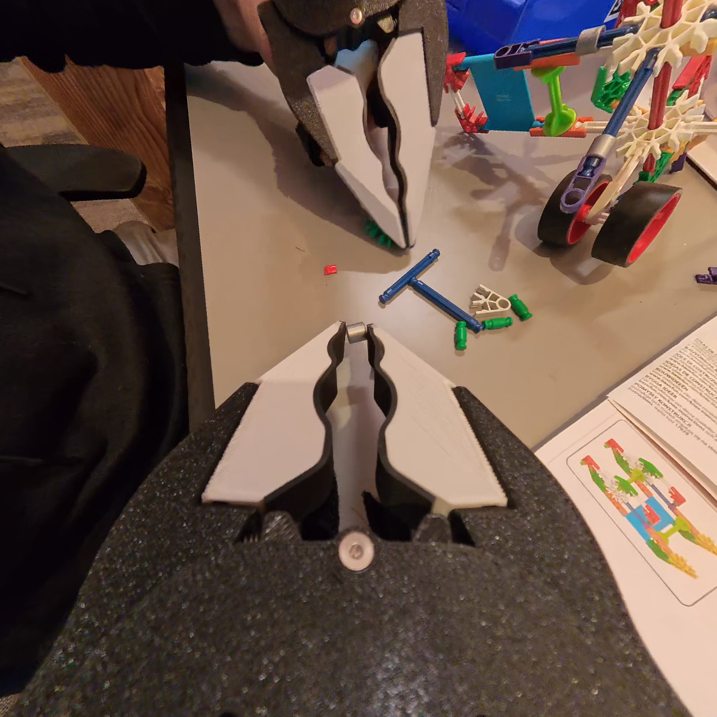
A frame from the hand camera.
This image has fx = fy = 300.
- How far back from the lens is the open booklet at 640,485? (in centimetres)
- 14.8 centimetres
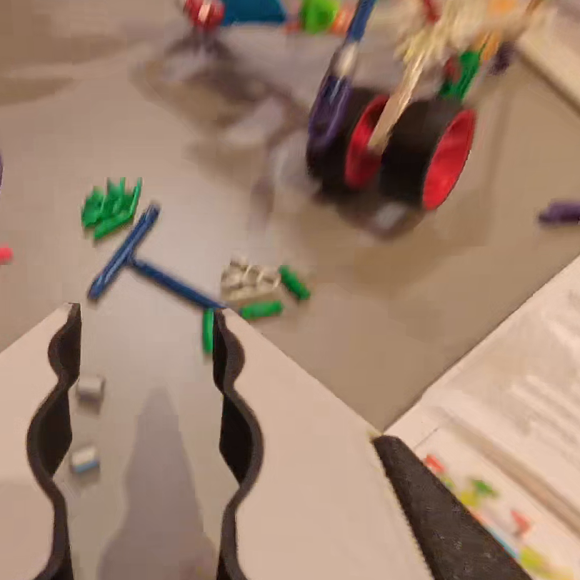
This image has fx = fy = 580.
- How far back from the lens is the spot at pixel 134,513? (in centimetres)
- 18.5 centimetres
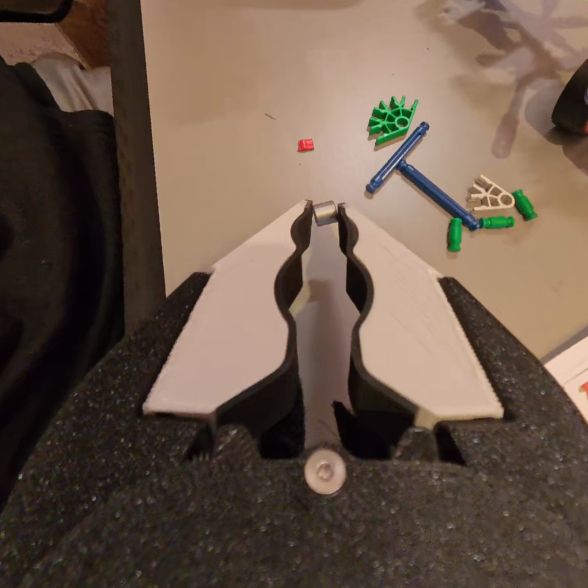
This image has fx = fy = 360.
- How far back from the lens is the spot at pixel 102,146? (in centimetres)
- 27.8 centimetres
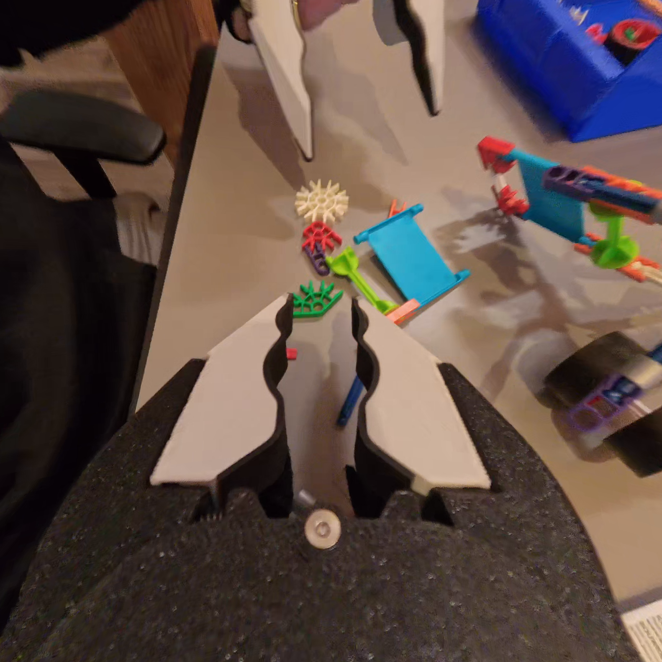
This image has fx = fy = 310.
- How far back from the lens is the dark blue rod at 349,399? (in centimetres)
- 17.1 centimetres
